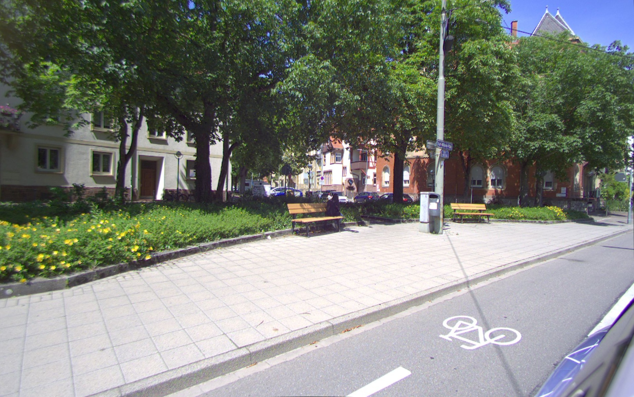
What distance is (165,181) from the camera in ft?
86.7

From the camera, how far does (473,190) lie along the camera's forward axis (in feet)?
117

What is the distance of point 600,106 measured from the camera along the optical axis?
55.6 feet

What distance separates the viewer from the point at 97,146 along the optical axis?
2289 cm

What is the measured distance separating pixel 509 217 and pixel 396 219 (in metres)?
7.02

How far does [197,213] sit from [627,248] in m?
12.5

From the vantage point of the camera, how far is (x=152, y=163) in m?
27.2

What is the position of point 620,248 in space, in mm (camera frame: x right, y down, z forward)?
(9270, 1550, 9872)

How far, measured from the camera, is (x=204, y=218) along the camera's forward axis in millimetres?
7481

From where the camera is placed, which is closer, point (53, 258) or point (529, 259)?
point (53, 258)

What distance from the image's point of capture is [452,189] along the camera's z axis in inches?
1407

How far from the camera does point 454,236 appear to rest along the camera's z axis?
10.2 metres

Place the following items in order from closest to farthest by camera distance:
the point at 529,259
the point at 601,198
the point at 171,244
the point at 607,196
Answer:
the point at 171,244 < the point at 529,259 < the point at 601,198 < the point at 607,196

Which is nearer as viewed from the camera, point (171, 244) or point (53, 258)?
point (53, 258)

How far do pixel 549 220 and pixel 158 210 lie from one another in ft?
57.9

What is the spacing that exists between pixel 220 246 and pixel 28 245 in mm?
3084

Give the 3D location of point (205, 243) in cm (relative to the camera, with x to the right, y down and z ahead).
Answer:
(-215, 94, 656)

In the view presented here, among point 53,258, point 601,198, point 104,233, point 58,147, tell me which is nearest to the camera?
point 53,258

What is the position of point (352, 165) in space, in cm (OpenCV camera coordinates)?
(688, -492, 5738)

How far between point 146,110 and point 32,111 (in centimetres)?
1158

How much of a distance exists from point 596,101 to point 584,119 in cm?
579

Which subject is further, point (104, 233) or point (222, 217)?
point (222, 217)

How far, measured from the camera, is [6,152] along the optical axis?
19.1 m
